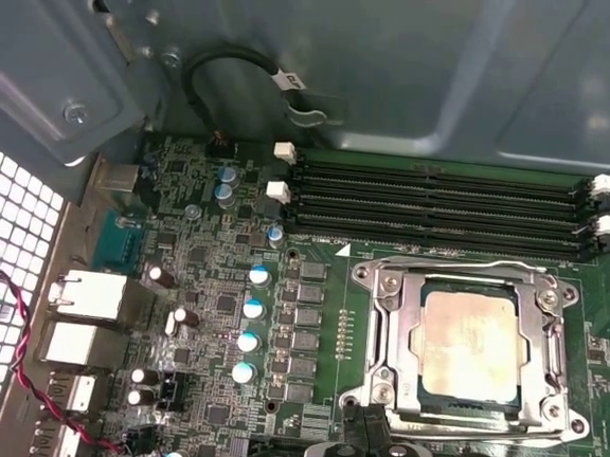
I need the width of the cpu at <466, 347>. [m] Somewhere near 0.045 m.
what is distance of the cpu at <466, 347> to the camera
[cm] The camera is 17.3 cm from the cpu at <466, 347>.
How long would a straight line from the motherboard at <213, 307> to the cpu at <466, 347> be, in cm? Just about 10.9 cm.
